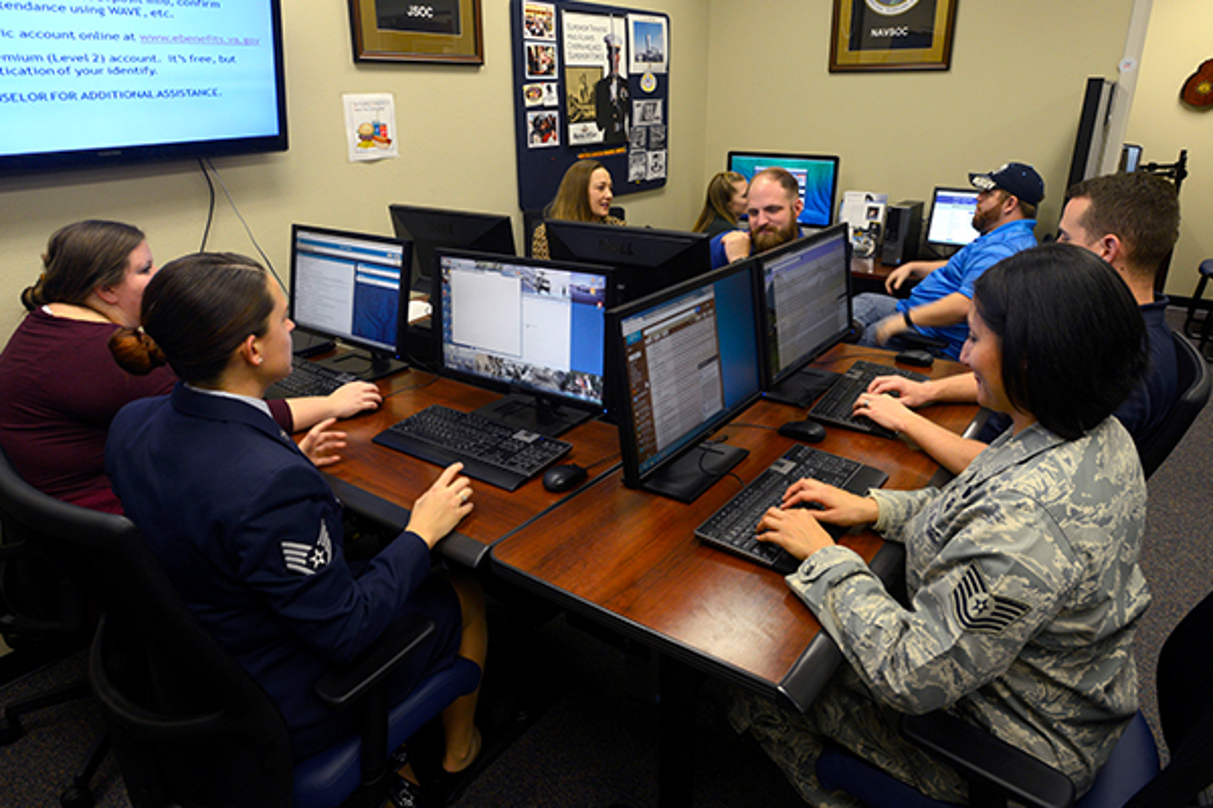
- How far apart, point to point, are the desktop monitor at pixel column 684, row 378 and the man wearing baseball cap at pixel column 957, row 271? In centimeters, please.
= 154
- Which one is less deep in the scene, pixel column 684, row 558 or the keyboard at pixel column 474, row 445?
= pixel column 684, row 558
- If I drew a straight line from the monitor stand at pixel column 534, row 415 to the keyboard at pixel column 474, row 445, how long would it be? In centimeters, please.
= 21
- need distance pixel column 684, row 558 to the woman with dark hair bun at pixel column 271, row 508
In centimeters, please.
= 69
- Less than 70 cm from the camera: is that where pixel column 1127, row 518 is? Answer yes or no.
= no
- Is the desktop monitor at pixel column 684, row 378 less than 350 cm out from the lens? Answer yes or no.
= yes
